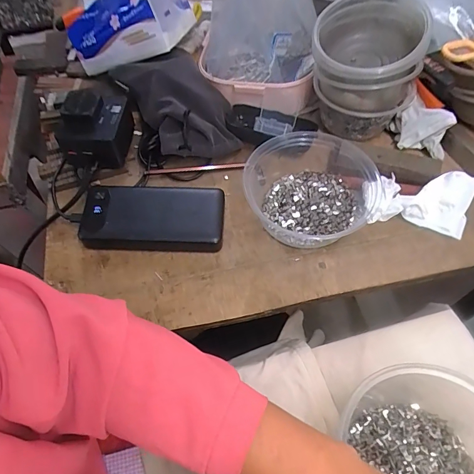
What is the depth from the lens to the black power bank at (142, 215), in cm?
42.1
